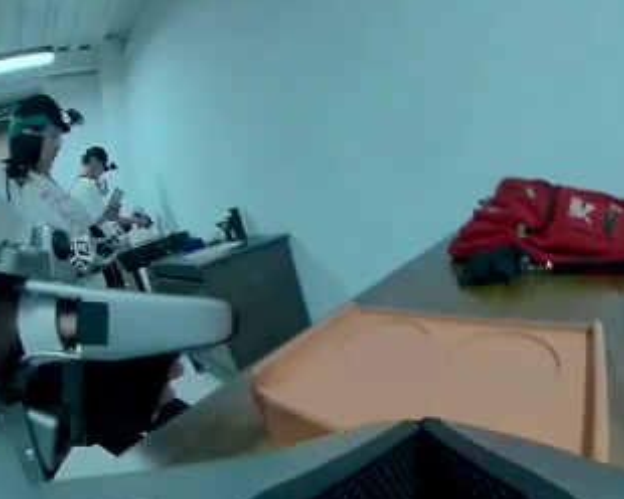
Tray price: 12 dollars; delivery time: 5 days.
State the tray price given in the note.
12 dollars
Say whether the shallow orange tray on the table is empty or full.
The shallow orange tray is empty.
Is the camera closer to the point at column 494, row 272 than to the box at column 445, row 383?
no
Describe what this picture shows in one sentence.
A room with pale walls where a shallow orange tray and a red bag rest on a table, with part of a gripper in the foreground and people in caps standing in the background on the left.
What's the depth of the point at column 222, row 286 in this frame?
Maybe 1307 mm.
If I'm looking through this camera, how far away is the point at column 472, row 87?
Approximately 741 mm.
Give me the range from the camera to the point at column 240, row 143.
Close to 1590 mm.
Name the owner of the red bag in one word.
Unknown
